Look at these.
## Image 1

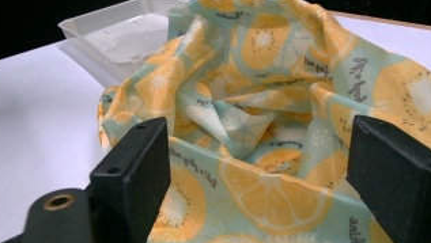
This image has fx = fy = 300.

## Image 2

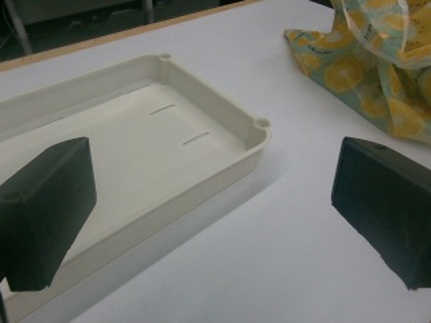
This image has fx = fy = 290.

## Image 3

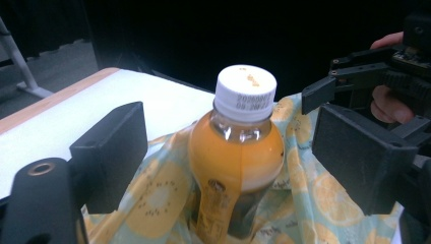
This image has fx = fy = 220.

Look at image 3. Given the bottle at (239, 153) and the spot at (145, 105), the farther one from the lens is the spot at (145, 105).
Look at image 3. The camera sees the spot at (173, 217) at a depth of 15.1 centimetres.
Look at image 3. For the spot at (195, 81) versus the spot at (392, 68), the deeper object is the spot at (195, 81).
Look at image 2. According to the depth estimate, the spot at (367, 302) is 21.3 centimetres from the camera.
